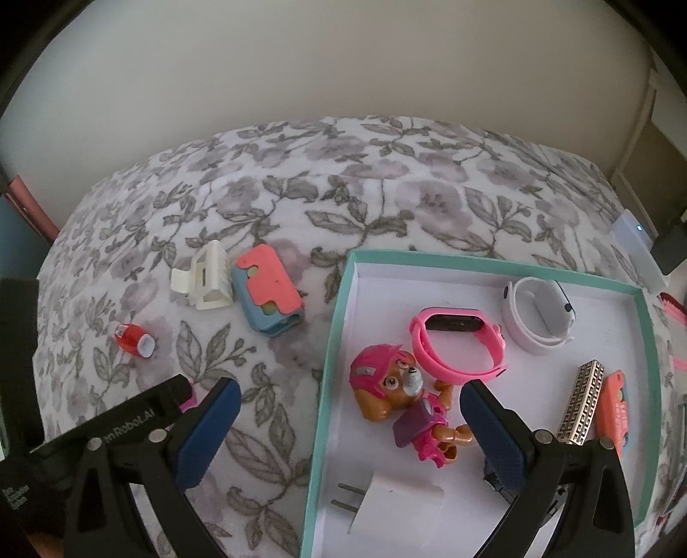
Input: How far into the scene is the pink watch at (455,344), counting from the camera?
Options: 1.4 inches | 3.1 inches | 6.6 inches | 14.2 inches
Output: 6.6 inches
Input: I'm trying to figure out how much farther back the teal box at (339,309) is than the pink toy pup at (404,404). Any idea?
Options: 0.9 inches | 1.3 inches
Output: 1.3 inches
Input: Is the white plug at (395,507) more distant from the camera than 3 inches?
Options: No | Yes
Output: Yes
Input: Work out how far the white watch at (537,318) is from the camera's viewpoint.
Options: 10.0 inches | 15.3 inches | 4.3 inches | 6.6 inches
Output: 6.6 inches
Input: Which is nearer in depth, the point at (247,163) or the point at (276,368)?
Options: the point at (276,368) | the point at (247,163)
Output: the point at (276,368)
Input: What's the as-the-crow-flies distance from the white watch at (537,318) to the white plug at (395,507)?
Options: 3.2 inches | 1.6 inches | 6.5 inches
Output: 6.5 inches
